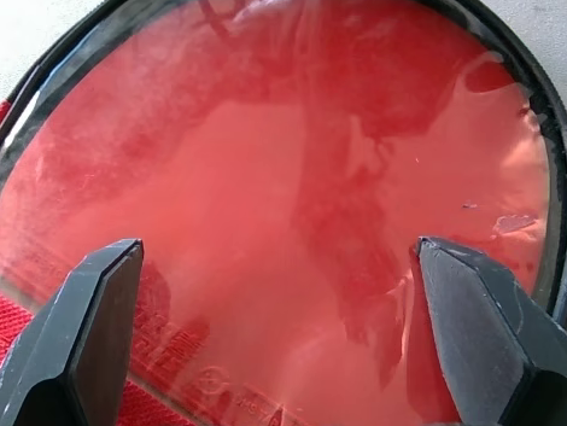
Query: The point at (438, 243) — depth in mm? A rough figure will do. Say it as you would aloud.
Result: one hundred eighteen millimetres
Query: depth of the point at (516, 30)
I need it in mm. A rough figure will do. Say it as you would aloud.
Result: one hundred seventy-one millimetres
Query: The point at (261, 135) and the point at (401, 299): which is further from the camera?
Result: the point at (261, 135)
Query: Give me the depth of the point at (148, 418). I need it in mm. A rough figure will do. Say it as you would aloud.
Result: one hundred eight millimetres
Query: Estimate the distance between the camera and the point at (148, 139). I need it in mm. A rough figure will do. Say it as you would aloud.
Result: one hundred forty-six millimetres
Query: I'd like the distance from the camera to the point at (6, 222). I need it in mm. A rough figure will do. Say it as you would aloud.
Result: one hundred thirty-one millimetres
